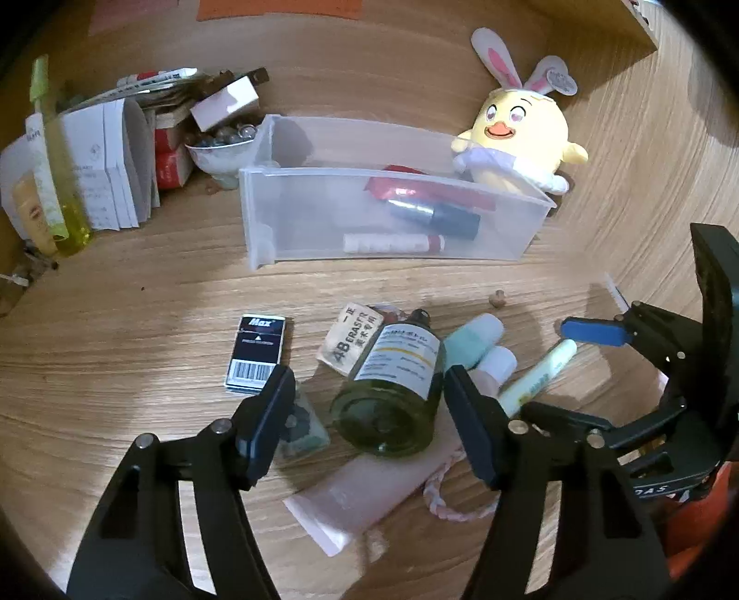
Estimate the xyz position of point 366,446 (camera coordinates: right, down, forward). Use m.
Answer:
(-0.001, 0.061, 0.106)

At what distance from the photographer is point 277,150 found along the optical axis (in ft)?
0.884

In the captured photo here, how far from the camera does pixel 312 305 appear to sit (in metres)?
0.182

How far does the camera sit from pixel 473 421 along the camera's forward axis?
0.078 meters

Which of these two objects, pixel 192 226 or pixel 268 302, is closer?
pixel 268 302

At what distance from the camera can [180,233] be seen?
20.9cm

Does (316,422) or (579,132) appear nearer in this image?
(316,422)

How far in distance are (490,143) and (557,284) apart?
8.00 inches

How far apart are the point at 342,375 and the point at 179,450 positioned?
9.5 cm

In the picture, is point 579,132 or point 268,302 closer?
point 268,302

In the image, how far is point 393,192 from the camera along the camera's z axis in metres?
0.176

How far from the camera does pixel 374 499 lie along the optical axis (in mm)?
97

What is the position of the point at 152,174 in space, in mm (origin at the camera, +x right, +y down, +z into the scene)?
(-223, -127, 207)

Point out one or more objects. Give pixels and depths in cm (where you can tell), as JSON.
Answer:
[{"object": "green glass bottle", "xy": [393, 383]}, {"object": "clear bin", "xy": [370, 217]}, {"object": "table", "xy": [139, 323], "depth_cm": 14.3}]

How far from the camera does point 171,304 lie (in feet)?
0.523

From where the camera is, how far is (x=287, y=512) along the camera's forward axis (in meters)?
0.096

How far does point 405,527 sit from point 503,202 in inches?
8.88

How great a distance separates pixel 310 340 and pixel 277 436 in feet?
0.272
